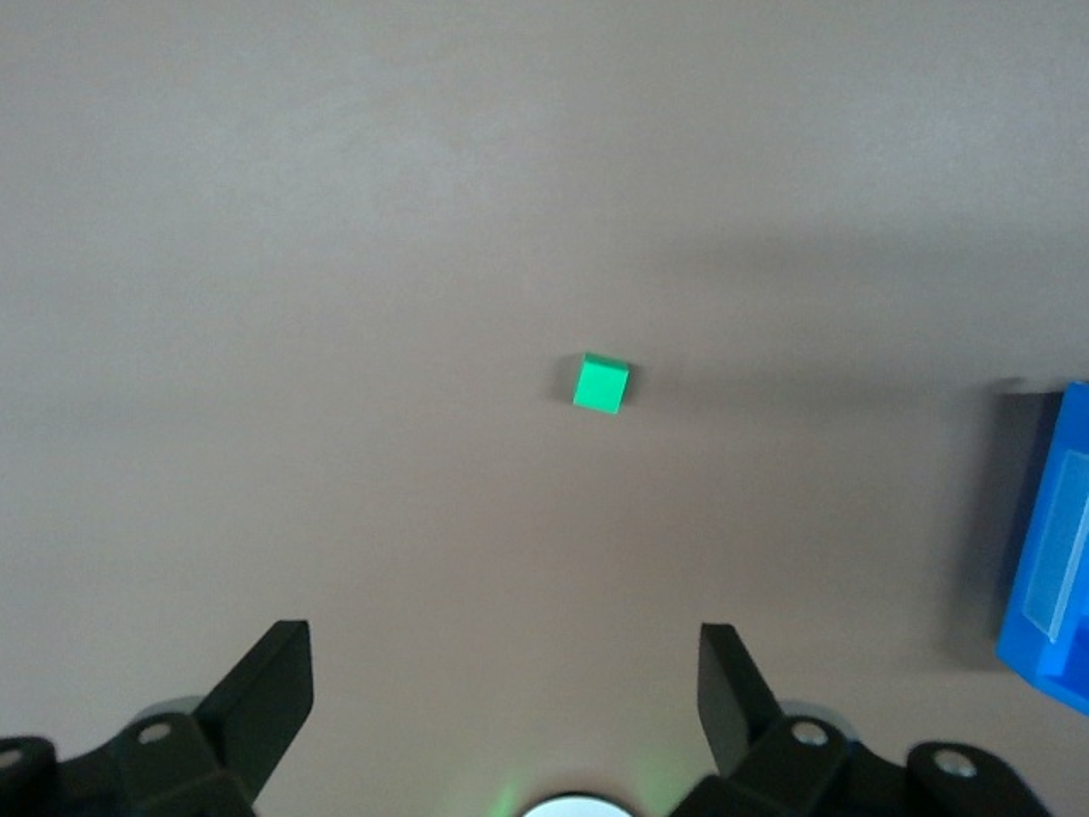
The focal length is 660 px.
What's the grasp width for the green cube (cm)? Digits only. 3.5
